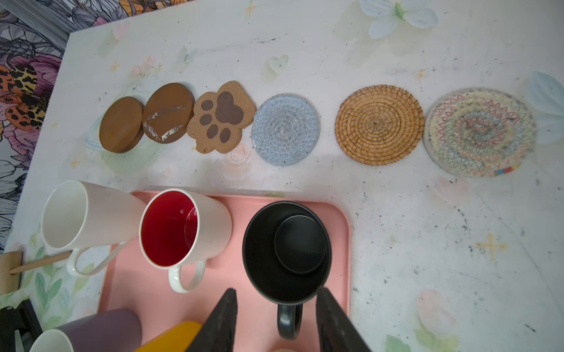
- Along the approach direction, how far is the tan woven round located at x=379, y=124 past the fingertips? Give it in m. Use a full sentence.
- The approach-axis offset between the TCP and the tan woven round located at x=379, y=124 is 0.206 metres.
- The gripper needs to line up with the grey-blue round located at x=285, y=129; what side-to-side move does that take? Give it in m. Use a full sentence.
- To be in line with the grey-blue round located at x=285, y=129, the fingertips should slide 0.017 metres to the right.
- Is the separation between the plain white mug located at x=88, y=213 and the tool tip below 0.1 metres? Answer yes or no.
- no
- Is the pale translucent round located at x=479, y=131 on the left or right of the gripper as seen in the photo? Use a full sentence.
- The pale translucent round located at x=479, y=131 lies to the gripper's right.
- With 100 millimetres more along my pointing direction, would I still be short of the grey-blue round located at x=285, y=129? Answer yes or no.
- yes
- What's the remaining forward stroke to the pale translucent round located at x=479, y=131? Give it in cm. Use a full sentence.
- Looking down the gripper's axis, the fingertips are behind the pale translucent round located at x=479, y=131 by 16.9 centimetres.
